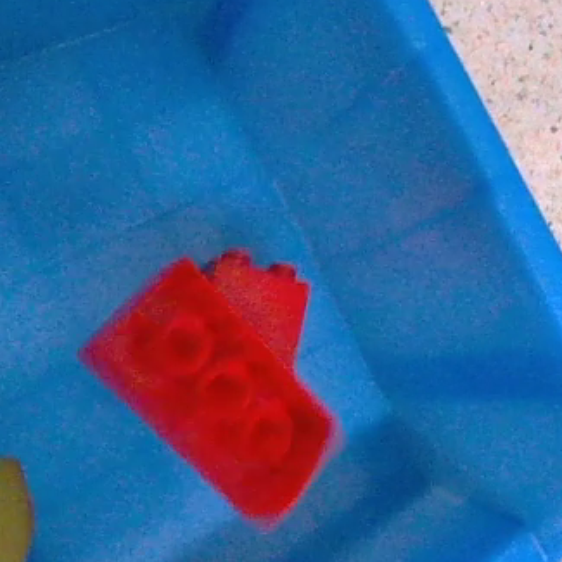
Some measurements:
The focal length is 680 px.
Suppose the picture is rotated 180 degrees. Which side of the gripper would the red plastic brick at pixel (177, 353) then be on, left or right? Right.
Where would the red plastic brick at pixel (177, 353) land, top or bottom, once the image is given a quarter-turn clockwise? Top.
